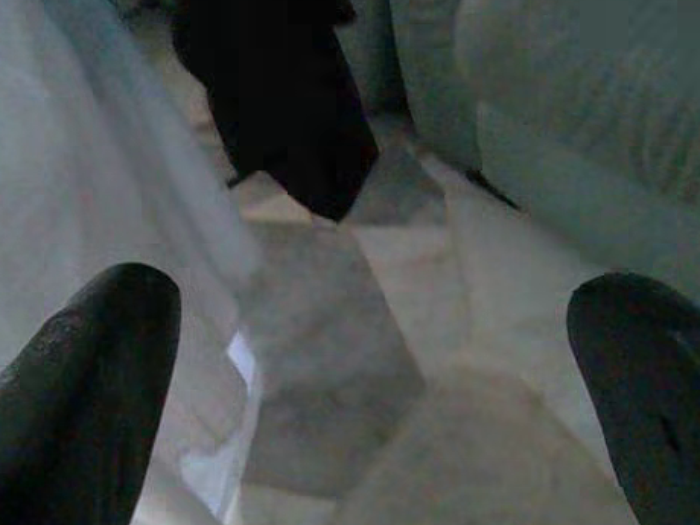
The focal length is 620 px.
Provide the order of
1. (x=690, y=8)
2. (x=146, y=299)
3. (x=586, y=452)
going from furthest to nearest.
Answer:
(x=586, y=452) → (x=690, y=8) → (x=146, y=299)

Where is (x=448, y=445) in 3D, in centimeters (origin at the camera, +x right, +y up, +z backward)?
(12.2, -22.9, -77.6)

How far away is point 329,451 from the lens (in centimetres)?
78.4

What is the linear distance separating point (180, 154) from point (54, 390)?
0.611 m

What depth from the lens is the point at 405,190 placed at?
105.9 centimetres

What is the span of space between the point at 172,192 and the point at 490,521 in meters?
0.511

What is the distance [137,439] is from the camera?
8.0cm

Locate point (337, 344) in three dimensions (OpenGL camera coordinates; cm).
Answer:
(-2.0, -11.7, -88.4)

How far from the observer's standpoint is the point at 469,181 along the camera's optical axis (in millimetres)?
1052

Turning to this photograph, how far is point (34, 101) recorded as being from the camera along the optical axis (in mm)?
379

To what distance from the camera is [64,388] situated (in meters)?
0.064

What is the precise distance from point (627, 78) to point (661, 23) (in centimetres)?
5.4

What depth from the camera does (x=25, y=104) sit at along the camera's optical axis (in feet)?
1.218

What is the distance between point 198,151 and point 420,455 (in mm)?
451

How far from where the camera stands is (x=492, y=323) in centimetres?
87.8

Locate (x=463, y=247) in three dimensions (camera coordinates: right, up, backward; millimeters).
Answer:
(175, 24, -968)

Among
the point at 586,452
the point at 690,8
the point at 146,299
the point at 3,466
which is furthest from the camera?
the point at 586,452

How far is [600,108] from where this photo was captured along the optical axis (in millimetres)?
637

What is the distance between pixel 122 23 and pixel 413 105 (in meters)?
0.556

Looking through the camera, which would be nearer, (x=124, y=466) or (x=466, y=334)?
(x=124, y=466)

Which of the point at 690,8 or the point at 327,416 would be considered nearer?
the point at 690,8

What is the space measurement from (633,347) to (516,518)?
70.4cm

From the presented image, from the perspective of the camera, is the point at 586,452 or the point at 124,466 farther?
the point at 586,452
